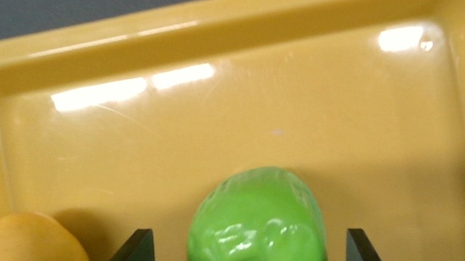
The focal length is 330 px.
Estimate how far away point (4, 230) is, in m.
0.162
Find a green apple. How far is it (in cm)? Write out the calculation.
Location: (257, 247)
Edge pixels: (187, 247), (326, 247)
Size in the image = 326 - 187 = 139 px
Physical size ~ 5.8 cm
Distance from the camera = focal length * physical size / size in the image = 330 * 5.8 / 139 = 13.8 cm
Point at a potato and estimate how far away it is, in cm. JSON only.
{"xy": [29, 251], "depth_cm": 15.8}
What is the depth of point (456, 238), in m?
0.197
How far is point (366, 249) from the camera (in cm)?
12.6
